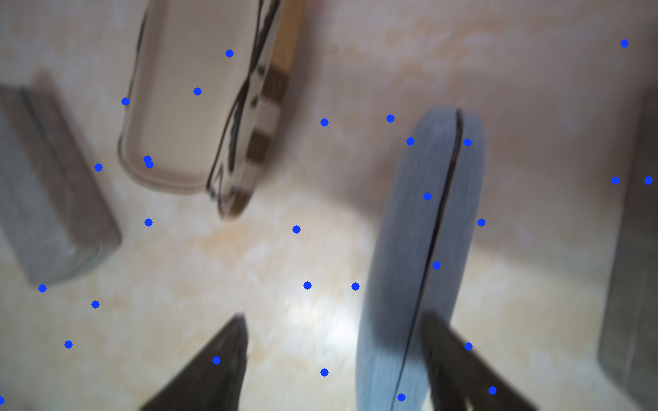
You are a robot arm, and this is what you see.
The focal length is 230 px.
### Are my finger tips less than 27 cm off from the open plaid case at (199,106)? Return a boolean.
True

